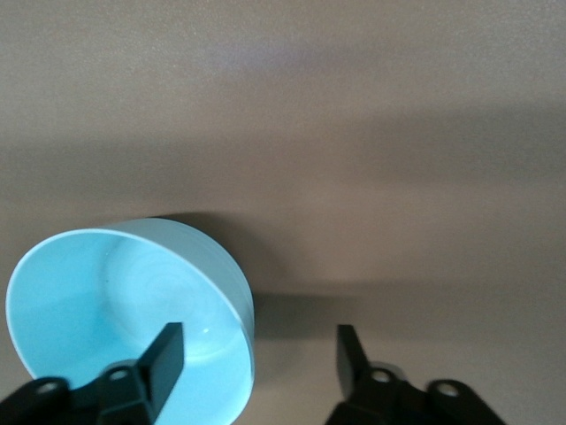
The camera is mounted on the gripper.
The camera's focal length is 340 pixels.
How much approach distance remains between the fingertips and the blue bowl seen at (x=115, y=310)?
1.6 inches ahead.
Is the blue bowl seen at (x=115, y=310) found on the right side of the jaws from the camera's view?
no
